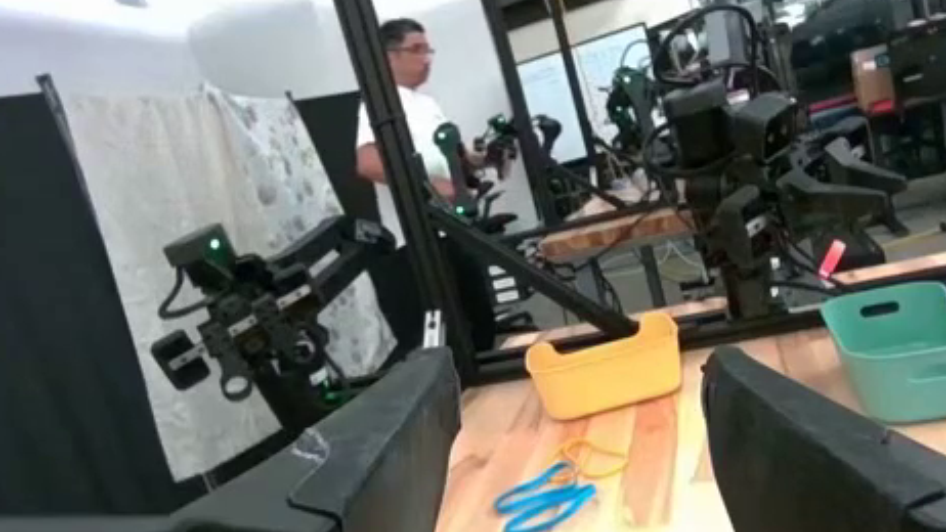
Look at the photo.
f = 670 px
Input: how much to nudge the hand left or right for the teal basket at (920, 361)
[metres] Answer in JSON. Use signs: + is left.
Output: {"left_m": -0.267}
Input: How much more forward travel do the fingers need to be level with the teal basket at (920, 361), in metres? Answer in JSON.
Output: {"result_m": 0.318}
